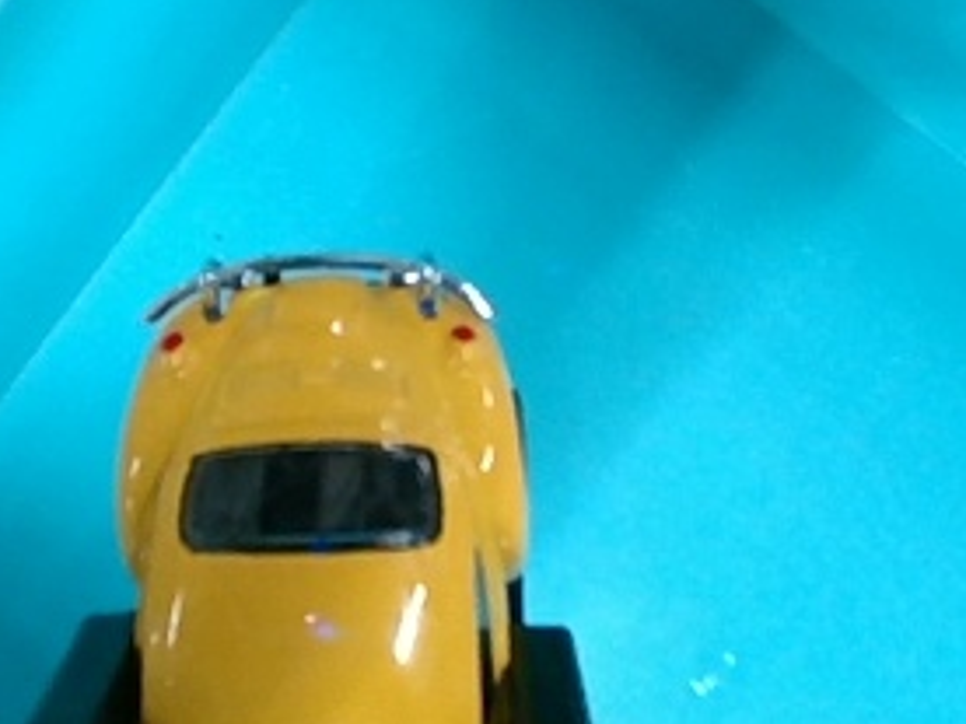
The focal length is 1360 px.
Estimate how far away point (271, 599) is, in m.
0.14
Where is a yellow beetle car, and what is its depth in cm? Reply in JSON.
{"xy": [327, 445], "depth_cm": 14.2}
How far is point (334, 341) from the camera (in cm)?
15.3
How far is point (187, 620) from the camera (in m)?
0.14
